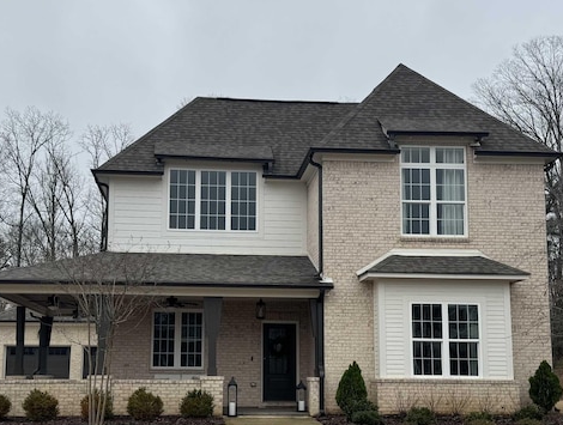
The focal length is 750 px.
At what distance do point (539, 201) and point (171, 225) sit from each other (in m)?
9.76

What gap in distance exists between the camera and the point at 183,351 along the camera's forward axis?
67.0 feet

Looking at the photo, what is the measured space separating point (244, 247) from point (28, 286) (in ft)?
19.5

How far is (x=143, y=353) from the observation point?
66.1 ft

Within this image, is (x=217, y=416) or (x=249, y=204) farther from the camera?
(x=249, y=204)

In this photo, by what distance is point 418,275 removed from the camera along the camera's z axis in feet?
56.6

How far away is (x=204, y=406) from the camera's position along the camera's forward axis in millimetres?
16550

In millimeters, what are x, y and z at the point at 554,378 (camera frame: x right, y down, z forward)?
(6307, 3855, 17316)

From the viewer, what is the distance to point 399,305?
17542 millimetres

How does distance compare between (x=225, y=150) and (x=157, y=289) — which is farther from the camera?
(x=225, y=150)

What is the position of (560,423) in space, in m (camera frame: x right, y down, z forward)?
(6.00, 4.54, 16.10)

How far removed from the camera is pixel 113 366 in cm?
2016

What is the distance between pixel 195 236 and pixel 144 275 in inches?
133

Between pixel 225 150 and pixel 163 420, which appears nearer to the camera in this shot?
pixel 163 420

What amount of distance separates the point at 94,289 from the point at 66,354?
54.3 feet

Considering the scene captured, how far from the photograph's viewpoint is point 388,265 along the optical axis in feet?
57.8

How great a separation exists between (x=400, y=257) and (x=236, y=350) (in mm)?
5367

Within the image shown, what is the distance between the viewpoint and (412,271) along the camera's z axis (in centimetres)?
1734

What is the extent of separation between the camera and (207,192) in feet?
68.5

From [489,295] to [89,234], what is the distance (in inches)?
1191

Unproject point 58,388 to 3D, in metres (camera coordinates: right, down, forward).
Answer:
(-5.12, 4.04, 17.01)
